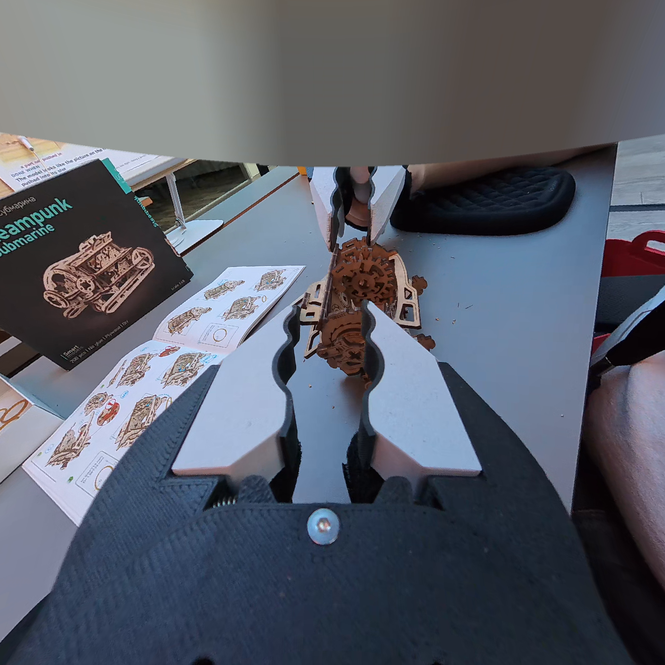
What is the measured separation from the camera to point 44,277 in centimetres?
30.5

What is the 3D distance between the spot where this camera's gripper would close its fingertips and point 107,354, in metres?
0.341

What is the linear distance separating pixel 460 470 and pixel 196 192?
585.6 cm

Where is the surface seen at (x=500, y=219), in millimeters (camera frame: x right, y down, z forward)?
(164, -110, 272)

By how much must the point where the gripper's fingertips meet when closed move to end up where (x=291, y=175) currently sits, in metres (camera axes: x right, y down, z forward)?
(-0.104, -0.389, 0.562)

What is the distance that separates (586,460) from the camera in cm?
20.7

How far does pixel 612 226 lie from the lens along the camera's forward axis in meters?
1.292

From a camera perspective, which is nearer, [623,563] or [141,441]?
[141,441]

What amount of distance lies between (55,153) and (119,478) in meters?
0.554

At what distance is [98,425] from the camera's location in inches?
9.78

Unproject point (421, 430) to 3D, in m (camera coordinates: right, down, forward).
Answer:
(0.023, 0.025, 0.072)

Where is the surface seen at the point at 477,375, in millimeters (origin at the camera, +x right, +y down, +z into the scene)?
(95, 28, 182)

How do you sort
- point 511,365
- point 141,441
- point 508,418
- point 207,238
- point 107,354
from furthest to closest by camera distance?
point 207,238
point 107,354
point 511,365
point 508,418
point 141,441

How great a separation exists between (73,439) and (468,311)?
1.167 feet

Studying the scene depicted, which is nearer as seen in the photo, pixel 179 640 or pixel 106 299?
pixel 179 640

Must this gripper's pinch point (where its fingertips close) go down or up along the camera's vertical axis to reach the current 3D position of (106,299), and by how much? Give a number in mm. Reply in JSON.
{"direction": "up", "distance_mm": 27}

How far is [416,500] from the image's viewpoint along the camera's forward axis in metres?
0.067

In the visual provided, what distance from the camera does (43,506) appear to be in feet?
0.692

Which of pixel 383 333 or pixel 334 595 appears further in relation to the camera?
pixel 383 333

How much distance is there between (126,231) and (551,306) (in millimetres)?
455

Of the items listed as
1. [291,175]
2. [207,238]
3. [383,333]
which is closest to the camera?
[383,333]

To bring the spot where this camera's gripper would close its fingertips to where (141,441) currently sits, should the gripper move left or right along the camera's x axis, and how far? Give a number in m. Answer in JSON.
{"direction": "left", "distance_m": 0.047}

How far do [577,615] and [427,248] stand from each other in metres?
0.301

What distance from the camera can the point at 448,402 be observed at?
0.079 m

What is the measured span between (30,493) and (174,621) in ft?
0.983

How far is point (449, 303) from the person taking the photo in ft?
0.773

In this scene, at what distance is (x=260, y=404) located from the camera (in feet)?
0.260
